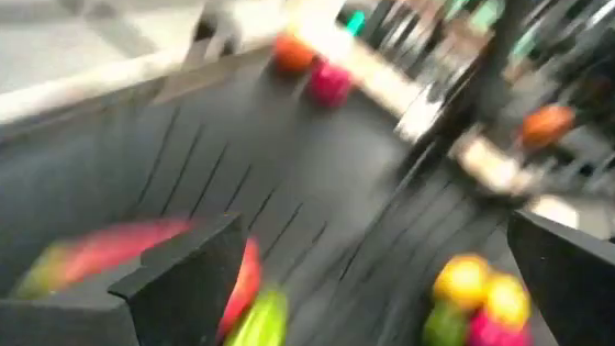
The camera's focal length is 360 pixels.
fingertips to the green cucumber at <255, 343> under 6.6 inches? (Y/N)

N

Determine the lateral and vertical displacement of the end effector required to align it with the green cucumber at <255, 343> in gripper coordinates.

left 3.4 inches, down 6.9 inches

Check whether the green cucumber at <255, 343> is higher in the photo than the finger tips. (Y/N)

N

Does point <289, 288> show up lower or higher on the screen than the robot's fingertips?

lower

